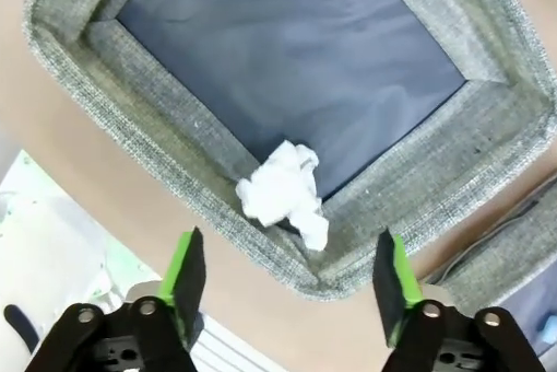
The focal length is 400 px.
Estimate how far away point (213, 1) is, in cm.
25.9
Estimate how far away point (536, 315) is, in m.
0.346
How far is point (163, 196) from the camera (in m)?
0.319
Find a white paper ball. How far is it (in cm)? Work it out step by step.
Pixel: (284, 196)
Edges: (277, 223), (314, 152)
Span in pixels = sqrt((314 - 277)^2 + (223 - 152)^2) = 80 px
Physical span: about 5.7 cm
Depth = focal length * physical span / span in pixels = 400 * 5.7 / 80 = 28.5 cm
